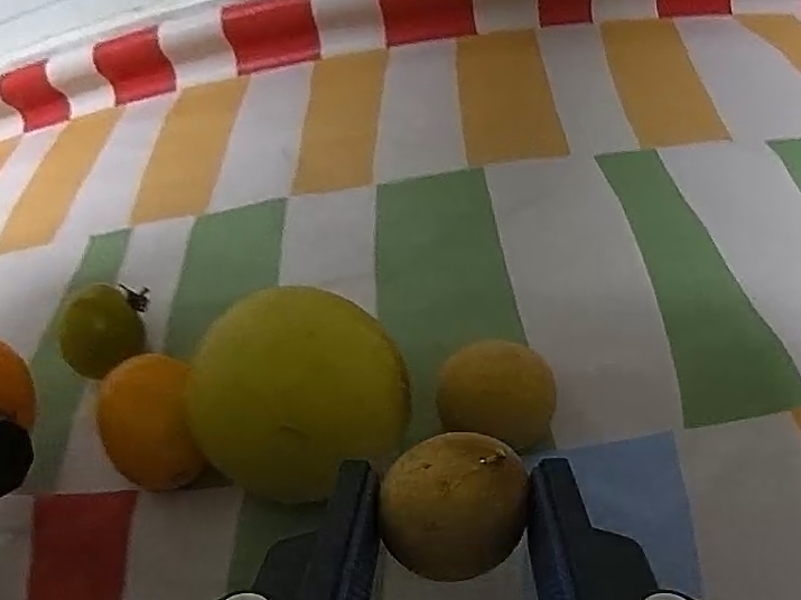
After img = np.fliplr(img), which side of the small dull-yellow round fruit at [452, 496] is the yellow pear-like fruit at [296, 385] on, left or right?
right
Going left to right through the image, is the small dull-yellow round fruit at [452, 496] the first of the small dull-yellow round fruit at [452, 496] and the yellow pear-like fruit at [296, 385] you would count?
no
